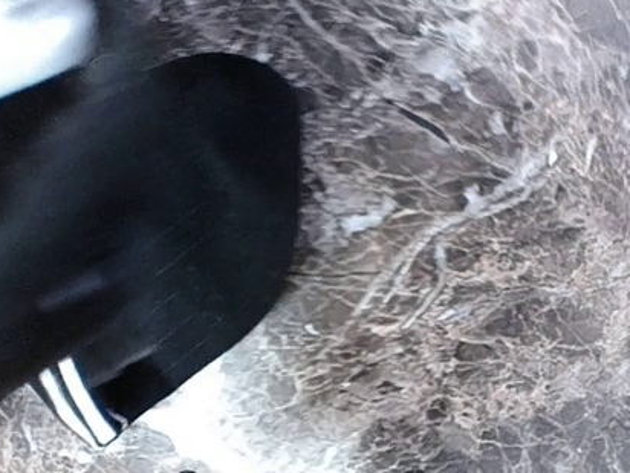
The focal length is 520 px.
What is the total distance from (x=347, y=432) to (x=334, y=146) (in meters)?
0.08

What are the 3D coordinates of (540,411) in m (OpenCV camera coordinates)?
(0.069, 0.052, 0.144)

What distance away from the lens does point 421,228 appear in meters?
0.15

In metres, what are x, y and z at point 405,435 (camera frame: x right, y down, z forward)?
(0.027, 0.058, 0.145)

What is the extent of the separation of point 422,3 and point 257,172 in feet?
0.23

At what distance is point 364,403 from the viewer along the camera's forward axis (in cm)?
14.6

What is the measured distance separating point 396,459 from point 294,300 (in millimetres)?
57

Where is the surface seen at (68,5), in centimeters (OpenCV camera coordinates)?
(-2.5, -2.4, 4.6)

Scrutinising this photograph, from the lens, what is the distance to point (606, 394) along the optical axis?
0.14 m

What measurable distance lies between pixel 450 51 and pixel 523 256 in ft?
0.21

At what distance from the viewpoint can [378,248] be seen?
0.15 m

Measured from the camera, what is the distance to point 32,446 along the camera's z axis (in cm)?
15.1

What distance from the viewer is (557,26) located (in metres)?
0.14

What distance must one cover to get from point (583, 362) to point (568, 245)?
36 mm

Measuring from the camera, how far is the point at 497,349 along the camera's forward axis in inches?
5.68

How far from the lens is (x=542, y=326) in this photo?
0.14 m

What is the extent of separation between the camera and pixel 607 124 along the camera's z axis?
0.14 metres

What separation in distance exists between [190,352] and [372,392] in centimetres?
5.4
